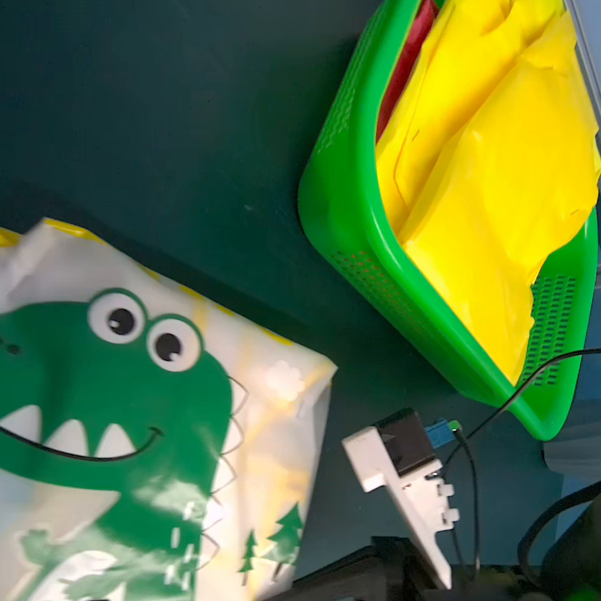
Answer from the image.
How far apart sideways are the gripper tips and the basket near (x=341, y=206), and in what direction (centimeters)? 1.1 cm right.
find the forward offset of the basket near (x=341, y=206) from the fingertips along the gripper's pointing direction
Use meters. ~0.180 m.
